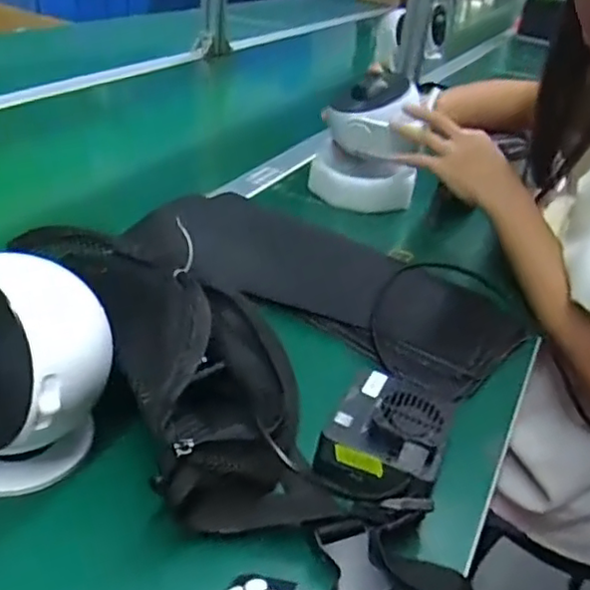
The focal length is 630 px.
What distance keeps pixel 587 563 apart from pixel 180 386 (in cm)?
58.2

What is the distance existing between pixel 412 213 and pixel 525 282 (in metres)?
0.200

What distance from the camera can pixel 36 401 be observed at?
1.018 ft

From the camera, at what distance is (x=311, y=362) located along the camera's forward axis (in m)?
0.477

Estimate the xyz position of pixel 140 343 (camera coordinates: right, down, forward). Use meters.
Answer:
(-0.092, 0.029, 0.371)

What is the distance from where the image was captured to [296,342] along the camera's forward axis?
1.623ft

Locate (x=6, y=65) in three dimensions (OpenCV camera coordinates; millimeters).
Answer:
(-579, -461, 1258)

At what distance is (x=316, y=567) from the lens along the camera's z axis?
343 millimetres

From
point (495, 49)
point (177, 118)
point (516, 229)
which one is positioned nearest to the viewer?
point (516, 229)

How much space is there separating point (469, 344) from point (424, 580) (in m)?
0.212

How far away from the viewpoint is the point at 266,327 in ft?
1.615

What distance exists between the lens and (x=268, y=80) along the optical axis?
2.361 m

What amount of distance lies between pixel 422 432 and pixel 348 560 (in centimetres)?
8.6

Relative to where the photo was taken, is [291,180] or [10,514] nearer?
[10,514]

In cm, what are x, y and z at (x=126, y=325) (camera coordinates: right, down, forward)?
(-10.3, 1.9, 38.3)

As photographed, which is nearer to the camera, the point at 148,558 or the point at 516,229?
the point at 148,558

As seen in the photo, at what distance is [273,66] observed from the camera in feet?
7.713

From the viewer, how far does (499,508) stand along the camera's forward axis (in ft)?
2.293

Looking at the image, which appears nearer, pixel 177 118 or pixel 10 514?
pixel 10 514

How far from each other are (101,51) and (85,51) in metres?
0.034

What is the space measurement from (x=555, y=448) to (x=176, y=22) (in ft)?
3.678

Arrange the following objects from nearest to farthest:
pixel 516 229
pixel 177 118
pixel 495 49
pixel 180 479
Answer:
pixel 180 479
pixel 516 229
pixel 177 118
pixel 495 49

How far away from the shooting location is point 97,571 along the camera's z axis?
342 mm
